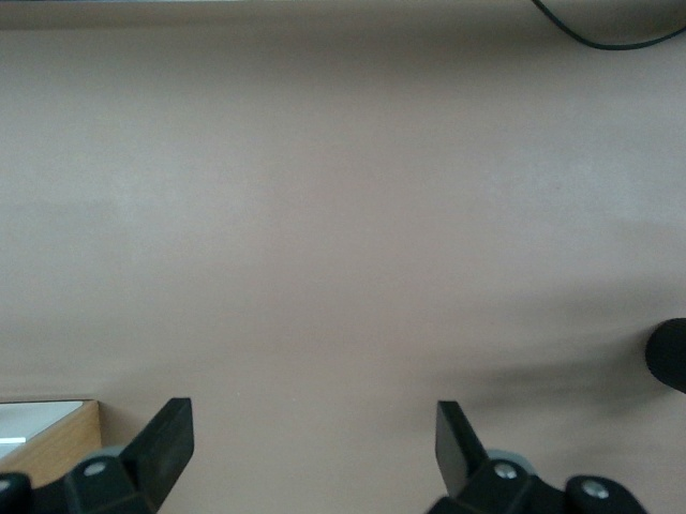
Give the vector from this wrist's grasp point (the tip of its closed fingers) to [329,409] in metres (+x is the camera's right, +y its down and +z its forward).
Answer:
(-0.011, 0.147, 0.402)

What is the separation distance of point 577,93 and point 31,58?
72.0 centimetres

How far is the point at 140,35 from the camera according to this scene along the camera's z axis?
538 millimetres

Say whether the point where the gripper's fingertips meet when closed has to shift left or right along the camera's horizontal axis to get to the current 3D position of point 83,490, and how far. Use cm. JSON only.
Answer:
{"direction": "left", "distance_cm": 5.5}

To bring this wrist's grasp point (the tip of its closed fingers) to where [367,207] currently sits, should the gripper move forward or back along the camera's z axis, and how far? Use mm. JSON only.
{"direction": "forward", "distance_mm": 388}

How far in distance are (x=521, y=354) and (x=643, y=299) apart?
0.601ft

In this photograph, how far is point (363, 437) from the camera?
568 millimetres

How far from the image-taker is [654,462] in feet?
1.874

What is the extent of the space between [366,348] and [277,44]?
1.378 feet

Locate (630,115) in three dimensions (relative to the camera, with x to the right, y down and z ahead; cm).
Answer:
(38.0, -19.2, 54.8)

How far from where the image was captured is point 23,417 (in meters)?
0.512

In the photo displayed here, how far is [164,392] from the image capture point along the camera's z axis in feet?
1.848

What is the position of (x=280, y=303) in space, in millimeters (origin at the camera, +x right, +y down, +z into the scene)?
(-88, 60, 558)

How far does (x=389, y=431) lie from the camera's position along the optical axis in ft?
1.864

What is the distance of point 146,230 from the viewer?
552mm

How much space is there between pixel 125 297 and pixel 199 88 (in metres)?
0.296

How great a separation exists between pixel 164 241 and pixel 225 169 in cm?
12.6

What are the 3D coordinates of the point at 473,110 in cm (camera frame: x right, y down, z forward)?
(16.9, -19.6, 54.6)

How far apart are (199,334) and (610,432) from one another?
0.581m

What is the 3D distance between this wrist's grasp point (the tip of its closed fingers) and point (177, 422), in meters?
0.053

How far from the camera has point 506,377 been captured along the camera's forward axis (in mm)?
565

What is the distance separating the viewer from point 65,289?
1.819 ft
